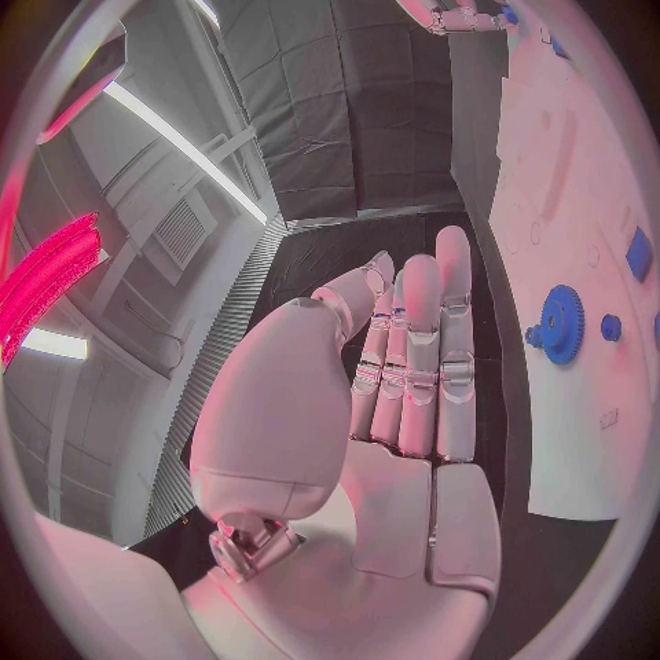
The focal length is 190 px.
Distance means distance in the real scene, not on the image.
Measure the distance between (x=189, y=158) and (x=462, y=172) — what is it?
5.593 ft

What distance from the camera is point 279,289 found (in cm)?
124.1

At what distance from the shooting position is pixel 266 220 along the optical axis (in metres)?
1.880

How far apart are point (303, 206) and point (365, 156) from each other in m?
0.521

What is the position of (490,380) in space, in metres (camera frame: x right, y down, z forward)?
(0.678, 0.170, 0.633)

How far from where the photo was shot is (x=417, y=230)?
1.069 m

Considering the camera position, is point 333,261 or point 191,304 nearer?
point 333,261

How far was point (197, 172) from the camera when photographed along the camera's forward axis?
1038 mm

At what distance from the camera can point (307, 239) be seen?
139.5cm

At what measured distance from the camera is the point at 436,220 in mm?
1054

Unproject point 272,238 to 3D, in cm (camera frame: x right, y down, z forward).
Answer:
(-58.8, -72.7, 170.4)

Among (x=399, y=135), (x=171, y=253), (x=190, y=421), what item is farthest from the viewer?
(x=171, y=253)

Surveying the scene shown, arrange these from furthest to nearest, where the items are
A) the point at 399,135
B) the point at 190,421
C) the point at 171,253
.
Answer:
the point at 171,253
the point at 190,421
the point at 399,135

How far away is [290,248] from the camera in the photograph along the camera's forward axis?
142.1cm

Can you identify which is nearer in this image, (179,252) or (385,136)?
(385,136)

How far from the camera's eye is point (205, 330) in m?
1.502

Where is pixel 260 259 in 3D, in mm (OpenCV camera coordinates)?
(-675, -538, 1631)

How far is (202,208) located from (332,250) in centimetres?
166.3

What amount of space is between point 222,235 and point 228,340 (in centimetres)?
136.6

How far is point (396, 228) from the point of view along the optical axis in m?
1.130

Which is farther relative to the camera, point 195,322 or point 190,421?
point 195,322

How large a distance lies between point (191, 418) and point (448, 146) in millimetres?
2162

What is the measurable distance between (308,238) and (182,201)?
143.4 cm
